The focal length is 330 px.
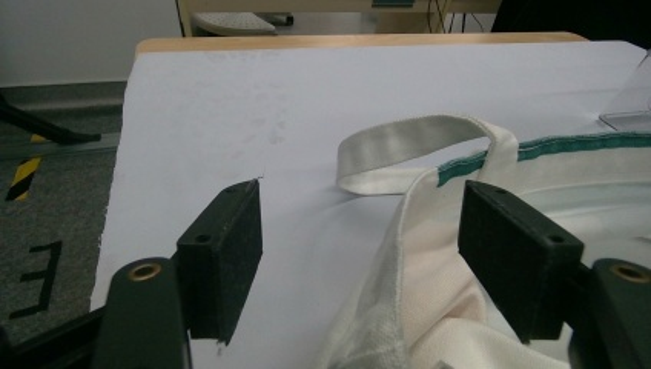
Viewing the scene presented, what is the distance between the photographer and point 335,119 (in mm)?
313

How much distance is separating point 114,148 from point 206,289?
4.177 feet

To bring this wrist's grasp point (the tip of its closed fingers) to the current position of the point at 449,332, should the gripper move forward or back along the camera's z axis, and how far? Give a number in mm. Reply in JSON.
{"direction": "forward", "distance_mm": 34}

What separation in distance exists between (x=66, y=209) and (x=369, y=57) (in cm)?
97.0

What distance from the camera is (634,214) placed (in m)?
0.218

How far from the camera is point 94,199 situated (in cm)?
96.9

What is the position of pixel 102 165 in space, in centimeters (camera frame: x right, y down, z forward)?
(-72.1, -6.2, 106.6)

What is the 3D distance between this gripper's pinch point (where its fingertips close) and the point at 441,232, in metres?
0.082

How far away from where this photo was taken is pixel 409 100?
353mm

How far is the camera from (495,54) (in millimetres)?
480

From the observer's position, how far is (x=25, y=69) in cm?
116.7

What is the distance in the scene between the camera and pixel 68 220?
2.982ft

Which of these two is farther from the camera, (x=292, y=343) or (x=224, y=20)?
(x=224, y=20)

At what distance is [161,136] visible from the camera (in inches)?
10.59

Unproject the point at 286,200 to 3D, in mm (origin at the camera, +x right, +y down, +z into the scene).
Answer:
(-28, 11, 234)

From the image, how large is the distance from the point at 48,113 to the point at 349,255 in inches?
57.80

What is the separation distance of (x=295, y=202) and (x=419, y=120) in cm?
10.4

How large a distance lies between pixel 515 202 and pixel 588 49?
0.636 meters

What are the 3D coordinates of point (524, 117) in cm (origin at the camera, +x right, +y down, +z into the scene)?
(21.2, -7.2, 35.4)

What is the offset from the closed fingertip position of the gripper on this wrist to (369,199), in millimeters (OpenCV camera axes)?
(22, 3, 130)

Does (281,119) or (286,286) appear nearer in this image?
(286,286)

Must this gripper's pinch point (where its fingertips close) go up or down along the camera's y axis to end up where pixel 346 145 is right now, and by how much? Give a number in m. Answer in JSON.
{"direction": "up", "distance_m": 0.031}

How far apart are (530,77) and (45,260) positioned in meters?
1.092

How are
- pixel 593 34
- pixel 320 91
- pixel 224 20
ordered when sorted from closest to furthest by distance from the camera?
pixel 320 91 < pixel 593 34 < pixel 224 20

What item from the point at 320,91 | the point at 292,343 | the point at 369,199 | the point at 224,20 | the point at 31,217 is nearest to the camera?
the point at 292,343

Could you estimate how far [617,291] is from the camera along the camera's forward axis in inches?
2.18

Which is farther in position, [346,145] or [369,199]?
[369,199]
